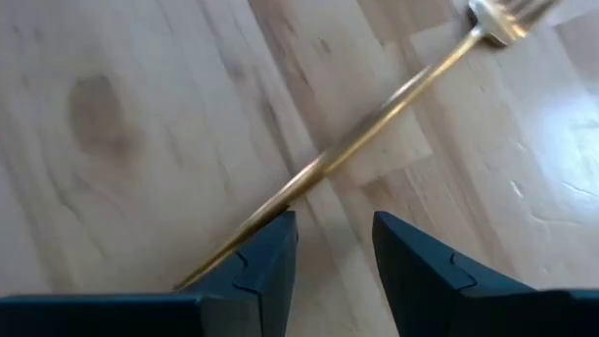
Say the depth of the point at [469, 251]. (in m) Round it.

0.11 m.

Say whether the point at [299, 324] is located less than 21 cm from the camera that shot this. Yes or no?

Yes.

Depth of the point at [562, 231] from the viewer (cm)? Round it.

12 cm.

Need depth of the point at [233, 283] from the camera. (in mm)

61 mm.

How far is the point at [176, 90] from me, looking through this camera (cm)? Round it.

11 cm.

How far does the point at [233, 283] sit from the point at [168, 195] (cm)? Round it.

5 cm.

